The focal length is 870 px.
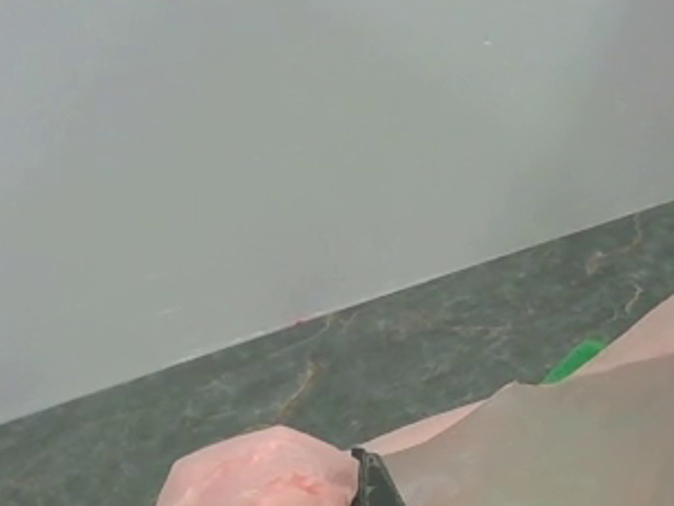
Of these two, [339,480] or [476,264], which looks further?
[476,264]

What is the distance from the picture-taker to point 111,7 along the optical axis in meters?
0.616

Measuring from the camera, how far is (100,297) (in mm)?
707

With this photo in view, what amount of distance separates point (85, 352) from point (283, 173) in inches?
8.84

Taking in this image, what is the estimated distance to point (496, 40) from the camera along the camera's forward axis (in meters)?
0.705

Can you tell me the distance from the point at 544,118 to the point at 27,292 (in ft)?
1.471

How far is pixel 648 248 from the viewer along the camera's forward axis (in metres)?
0.762

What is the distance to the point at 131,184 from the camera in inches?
26.53

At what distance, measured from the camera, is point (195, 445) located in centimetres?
65.5

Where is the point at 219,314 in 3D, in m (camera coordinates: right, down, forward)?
(-0.100, 0.054, 0.745)

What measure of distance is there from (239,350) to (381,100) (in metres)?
0.240

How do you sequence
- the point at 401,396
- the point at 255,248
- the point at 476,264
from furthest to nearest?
the point at 476,264
the point at 255,248
the point at 401,396

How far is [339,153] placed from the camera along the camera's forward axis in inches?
27.96

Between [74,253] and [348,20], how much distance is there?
274 millimetres

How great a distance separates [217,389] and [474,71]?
0.330m

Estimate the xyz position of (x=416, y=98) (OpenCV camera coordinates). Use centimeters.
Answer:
(6.4, -12.1, 70.8)

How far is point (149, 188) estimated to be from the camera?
680mm

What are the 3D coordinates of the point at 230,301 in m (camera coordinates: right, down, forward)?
(-0.090, 0.043, 0.743)

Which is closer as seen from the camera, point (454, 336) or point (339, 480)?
point (339, 480)

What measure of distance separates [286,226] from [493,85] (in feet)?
0.669

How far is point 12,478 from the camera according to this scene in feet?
2.184

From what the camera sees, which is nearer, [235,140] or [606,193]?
[235,140]

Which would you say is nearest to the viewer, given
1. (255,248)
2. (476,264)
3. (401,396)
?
(401,396)
